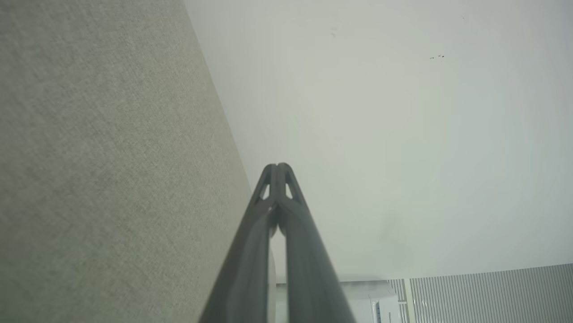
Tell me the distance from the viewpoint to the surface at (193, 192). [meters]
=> 0.251 m
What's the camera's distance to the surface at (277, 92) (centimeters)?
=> 59.6 cm
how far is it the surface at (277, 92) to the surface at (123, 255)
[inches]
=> 20.1 in
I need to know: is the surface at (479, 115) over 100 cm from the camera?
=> no
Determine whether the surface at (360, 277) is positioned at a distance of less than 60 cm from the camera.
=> no
